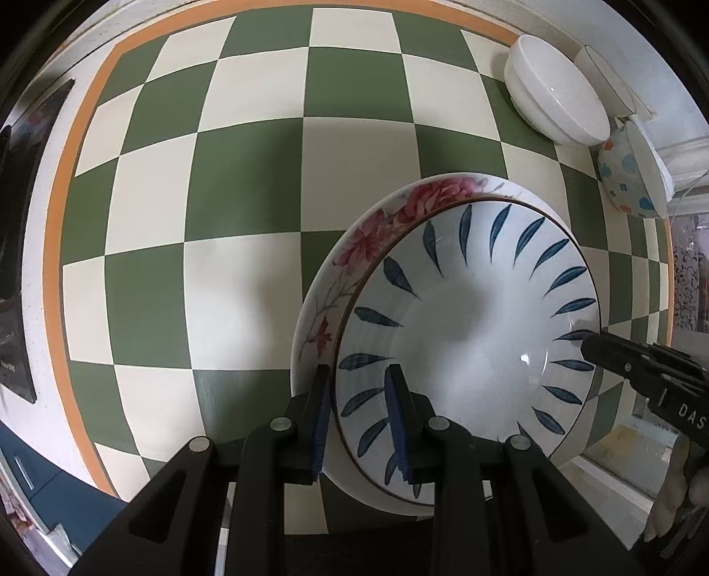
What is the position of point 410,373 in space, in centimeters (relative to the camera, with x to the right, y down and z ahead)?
(3.1, 4.2, 14.9)

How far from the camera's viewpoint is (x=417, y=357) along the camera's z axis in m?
0.149

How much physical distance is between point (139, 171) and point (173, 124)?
0.143 feet

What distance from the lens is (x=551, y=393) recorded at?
14.6cm

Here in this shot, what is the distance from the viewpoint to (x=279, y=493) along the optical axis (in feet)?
0.185

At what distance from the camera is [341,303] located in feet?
0.383

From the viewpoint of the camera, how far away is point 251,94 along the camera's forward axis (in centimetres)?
14.4

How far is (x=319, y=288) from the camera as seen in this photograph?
0.113 meters

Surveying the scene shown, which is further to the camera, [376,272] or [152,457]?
[152,457]

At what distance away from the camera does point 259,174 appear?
0.150 m

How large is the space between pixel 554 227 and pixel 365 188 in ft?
0.402

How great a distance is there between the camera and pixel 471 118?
0.163 m

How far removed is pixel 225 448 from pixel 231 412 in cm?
10.0

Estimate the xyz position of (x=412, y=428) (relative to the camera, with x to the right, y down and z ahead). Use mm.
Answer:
(18, 41, 78)

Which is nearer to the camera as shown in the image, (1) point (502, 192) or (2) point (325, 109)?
(1) point (502, 192)

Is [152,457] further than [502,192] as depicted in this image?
Yes

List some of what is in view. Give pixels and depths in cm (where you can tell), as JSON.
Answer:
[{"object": "plain white bowl", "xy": [558, 102]}, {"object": "larger floral plate", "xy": [376, 231], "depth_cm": 11.5}, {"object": "green-and-cream checked table", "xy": [247, 186], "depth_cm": 15.0}, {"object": "polka-dot bowl", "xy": [629, 182]}]

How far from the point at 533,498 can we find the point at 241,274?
6.67 inches
